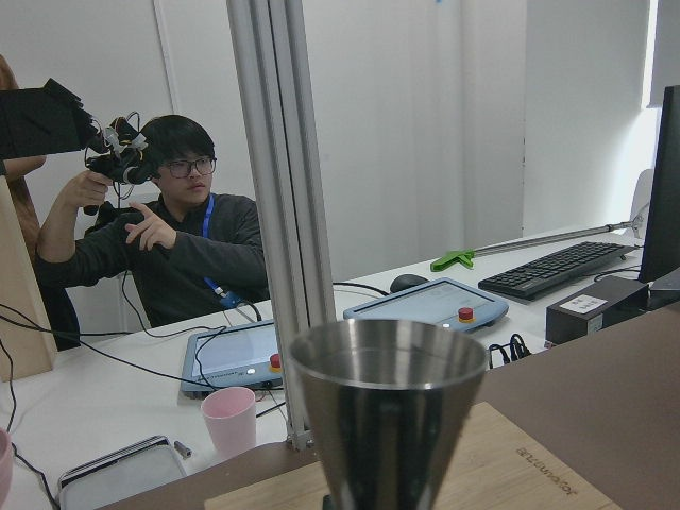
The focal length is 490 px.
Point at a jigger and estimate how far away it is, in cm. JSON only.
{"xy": [390, 387], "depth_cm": 15.3}
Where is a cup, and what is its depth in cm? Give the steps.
Pixel: (227, 409)
Endpoints: (208, 429), (256, 413)
Size in the image = √((256 - 208)² + (429 - 413)²) = 51 px
Physical size ≈ 6.6 cm
Distance from the camera = focal length × physical size / size in the image = 490 × 6.6 / 51 = 63.4 cm
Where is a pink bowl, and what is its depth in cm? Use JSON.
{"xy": [5, 441], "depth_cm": 63.7}
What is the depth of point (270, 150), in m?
0.454
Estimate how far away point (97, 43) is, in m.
2.003
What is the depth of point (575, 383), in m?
0.628
